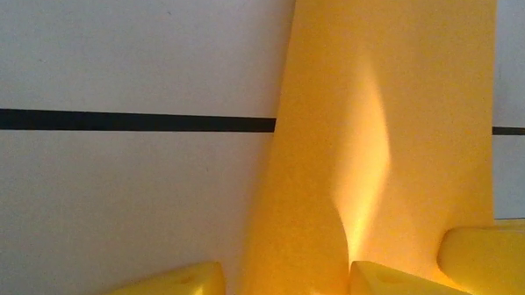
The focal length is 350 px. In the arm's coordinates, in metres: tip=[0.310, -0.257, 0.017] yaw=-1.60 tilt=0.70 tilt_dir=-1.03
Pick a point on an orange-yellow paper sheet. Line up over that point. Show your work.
Orange-yellow paper sheet: at (379, 166)
Spot straight below the gripper: (272, 268)
Error right in the picture ~ 0.039 m
Error up in the picture ~ 0.026 m
Picture right, in the arm's axes = (cos(yaw), sin(yaw)) = (cos(-1.60), sin(-1.60)) = (-0.029, -1.000)
Picture up, in the arm's axes = (-sin(yaw), cos(yaw)) = (1.000, -0.029)
Move = error right * picture right + error up * picture up = 0.039 * (-0.029, -1.000) + 0.026 * (1.000, -0.029) = (0.025, -0.040) m
Target = tip + move = (0.310, -0.257) + (0.025, -0.040) = (0.335, -0.297) m
Length of the move = sqrt(0.025**2 + (-0.040)**2) = 0.047 m
Lined up already (within 0.02 m)? 0.047 >= 0.02, so no
